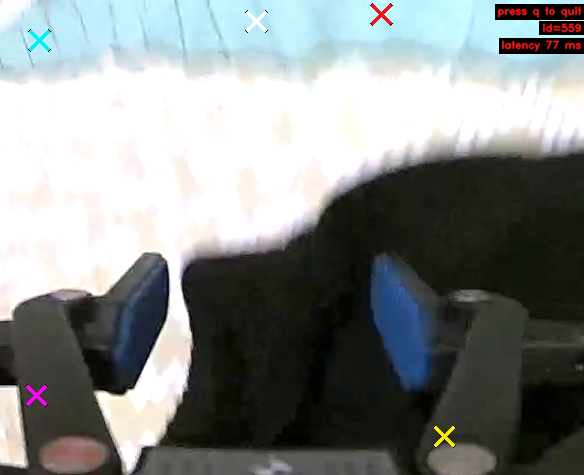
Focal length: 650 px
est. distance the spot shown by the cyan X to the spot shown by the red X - 328 mm.
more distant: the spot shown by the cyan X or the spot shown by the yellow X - The spot shown by the cyan X.
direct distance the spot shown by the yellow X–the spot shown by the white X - 344 mm.
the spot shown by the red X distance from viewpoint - 322 mm.
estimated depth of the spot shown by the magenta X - 71 mm.
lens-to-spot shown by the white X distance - 374 mm.
